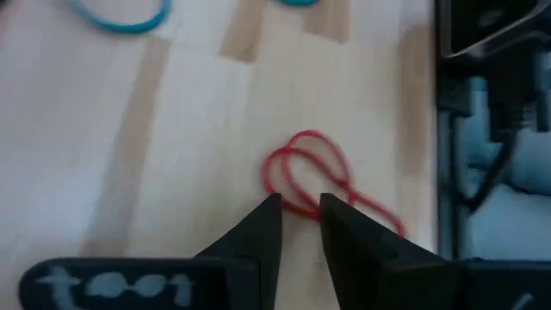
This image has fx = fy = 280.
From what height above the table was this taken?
It's 4.3 inches up.
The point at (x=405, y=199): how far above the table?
Its height is 0.0 inches.
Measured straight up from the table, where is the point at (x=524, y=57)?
Its height is 1.6 inches.
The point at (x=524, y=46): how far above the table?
It's 1.6 inches up.
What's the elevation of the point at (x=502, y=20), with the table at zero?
It's 1.6 inches up.
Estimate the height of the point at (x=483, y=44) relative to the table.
Its height is 1.2 inches.
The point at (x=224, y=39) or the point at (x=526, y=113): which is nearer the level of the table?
It's the point at (x=224, y=39).
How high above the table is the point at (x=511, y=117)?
It's 1.2 inches up.
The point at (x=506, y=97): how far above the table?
It's 1.2 inches up.
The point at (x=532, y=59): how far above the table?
It's 1.7 inches up.
